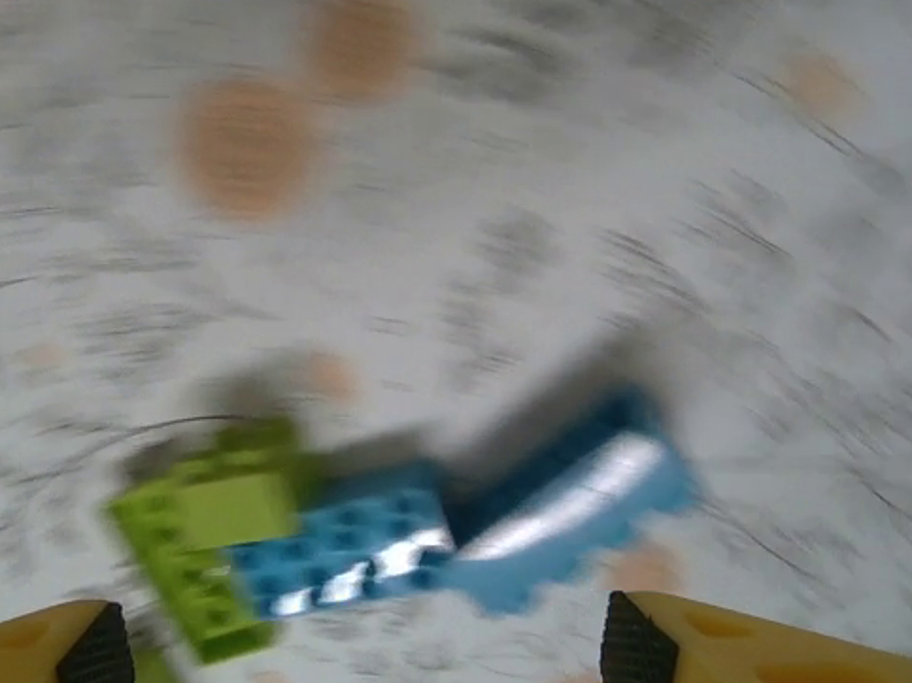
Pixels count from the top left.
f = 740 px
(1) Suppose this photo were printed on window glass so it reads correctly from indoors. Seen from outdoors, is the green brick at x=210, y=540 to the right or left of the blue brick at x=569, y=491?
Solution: right
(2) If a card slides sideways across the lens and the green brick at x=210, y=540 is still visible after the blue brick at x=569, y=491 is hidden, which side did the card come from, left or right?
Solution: right
